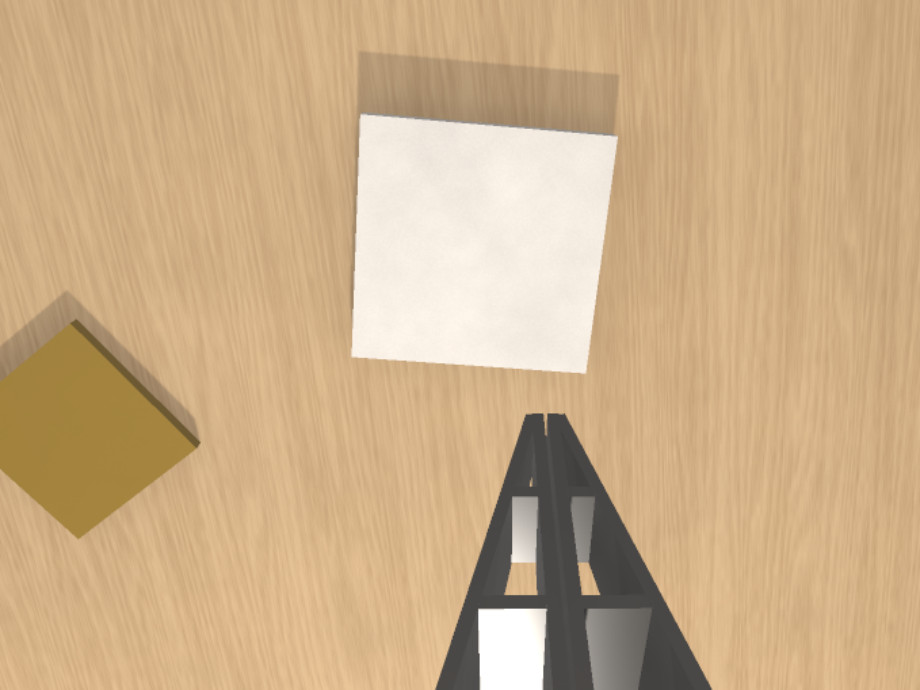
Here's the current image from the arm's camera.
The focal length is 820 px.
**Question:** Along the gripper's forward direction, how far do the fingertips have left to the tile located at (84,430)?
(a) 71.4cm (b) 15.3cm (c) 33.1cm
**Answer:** b

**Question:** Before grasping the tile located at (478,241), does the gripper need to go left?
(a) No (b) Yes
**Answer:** b

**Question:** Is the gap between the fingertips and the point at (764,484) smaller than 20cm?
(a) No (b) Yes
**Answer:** a

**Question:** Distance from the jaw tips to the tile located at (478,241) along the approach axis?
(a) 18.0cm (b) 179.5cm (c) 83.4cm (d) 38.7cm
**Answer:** a

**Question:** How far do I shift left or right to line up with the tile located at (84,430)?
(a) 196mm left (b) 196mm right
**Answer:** a

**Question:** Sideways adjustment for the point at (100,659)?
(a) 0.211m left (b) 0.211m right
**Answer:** a

